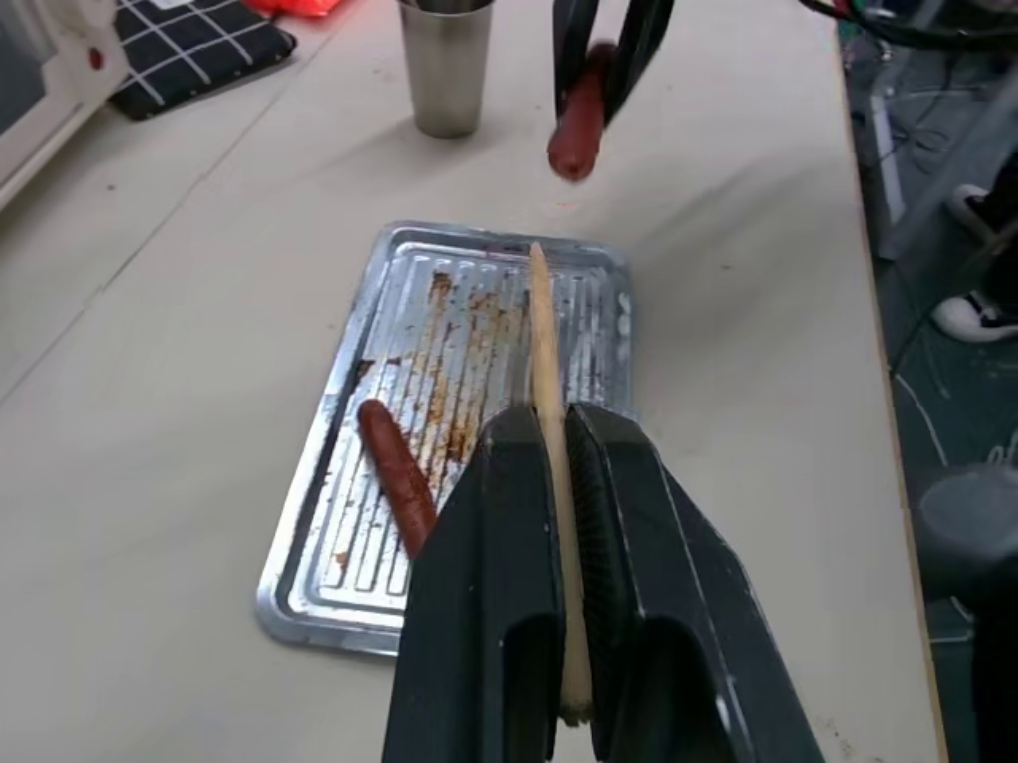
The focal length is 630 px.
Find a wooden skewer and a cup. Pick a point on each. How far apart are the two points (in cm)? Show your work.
Wooden skewer: pixel (543, 383), depth ≈ 10.3 cm
Cup: pixel (444, 62), depth ≈ 37.6 cm
Gap across the image ≈ 19.9 cm
Depth gap = 37.6 − 10.3 = 27.3 cm
Straight-line distance = √(gap across the image² + depth gap²) = √(19.9² + 27.3²) = 33.8 cm
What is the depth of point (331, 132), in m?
0.421
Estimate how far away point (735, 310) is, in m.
0.337
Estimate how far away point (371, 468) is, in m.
0.259
